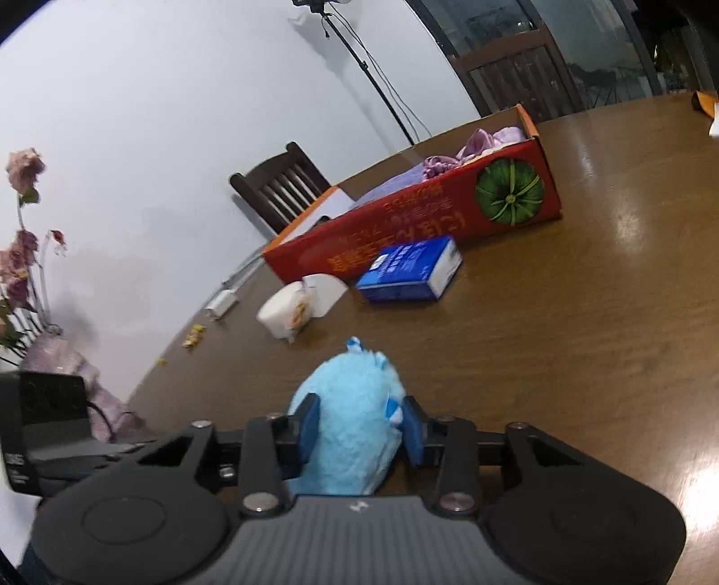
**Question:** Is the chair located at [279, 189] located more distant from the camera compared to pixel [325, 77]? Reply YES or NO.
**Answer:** NO

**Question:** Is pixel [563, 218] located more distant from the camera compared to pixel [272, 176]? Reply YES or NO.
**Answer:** NO

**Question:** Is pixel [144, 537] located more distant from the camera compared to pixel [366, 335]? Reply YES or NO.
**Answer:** NO

